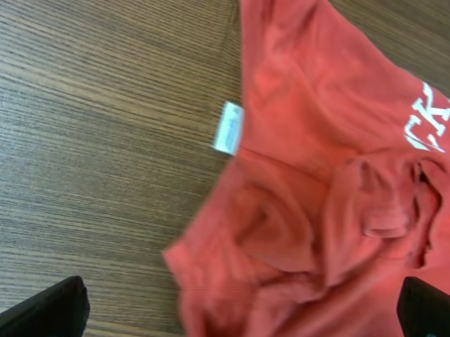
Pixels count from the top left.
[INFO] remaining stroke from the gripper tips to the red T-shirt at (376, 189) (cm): 14.4
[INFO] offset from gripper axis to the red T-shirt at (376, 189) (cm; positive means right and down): 9.9, 4.2
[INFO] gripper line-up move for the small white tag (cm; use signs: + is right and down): -1.1, -0.7
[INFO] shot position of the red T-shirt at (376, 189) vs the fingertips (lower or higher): higher
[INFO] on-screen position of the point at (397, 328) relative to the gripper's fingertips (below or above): below
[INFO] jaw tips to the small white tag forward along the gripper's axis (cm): 13.7
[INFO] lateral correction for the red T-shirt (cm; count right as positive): 9.9
